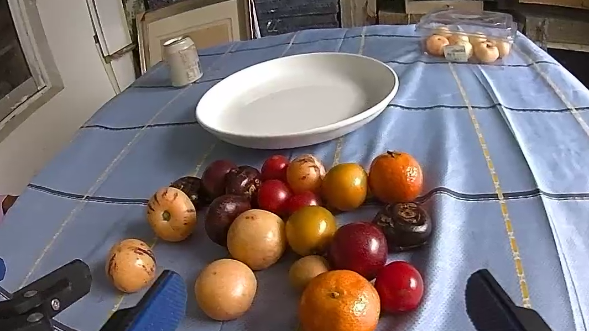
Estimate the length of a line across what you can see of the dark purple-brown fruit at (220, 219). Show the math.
Physical span ≈ 4.0 cm
Edges: (209, 237), (237, 195)
Apparent span = √((237 − 209)² + (237 − 195)²) = 50 px
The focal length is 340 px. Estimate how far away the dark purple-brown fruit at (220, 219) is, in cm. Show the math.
Depth = focal length × physical span ÷ apparent span = 340 × 4.0 ÷ 50 = 27.2 cm
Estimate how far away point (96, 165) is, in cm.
40.5
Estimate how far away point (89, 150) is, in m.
0.44
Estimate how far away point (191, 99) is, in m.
0.53
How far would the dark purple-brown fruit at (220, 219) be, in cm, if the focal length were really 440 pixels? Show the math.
Depth = focal length × physical span ÷ apparent span = 440 × 4.0 ÷ 50 = 35.2 cm
